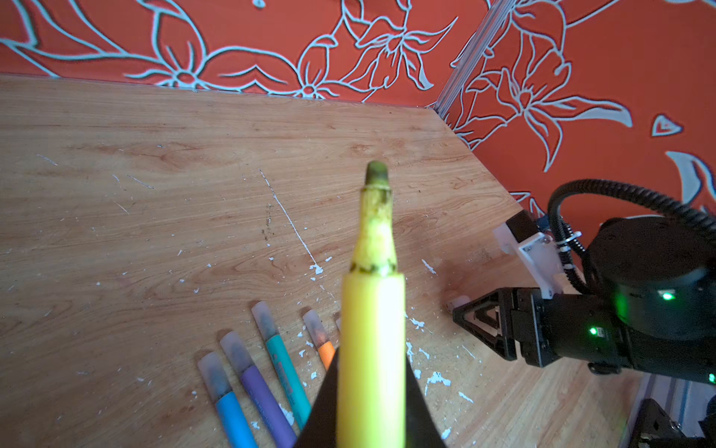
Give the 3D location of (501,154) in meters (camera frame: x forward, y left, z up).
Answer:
(0.717, -0.393, 0.164)

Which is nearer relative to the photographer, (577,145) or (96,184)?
(96,184)

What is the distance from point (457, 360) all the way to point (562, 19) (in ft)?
2.340

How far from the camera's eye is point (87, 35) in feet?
1.154

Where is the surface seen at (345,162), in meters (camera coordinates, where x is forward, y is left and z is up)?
(0.466, 0.035, 0.092)

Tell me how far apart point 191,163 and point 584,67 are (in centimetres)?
78.2

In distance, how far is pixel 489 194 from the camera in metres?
0.592

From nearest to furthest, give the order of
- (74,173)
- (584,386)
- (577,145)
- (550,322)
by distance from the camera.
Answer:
(550,322) < (74,173) < (584,386) < (577,145)

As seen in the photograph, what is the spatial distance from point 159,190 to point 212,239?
90mm

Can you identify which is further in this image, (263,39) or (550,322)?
(263,39)

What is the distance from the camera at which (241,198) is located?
338 millimetres

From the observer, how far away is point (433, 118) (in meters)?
0.737

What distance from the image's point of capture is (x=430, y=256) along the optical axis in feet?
1.323

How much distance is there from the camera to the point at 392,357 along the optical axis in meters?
0.052

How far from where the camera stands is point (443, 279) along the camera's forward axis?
15.17 inches

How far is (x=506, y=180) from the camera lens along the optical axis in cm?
71.7

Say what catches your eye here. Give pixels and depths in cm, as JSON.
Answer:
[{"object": "blue pen", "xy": [232, 411], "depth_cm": 20.5}, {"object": "yellow pen", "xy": [372, 349], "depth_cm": 5.2}]

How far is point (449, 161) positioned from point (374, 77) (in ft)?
0.893
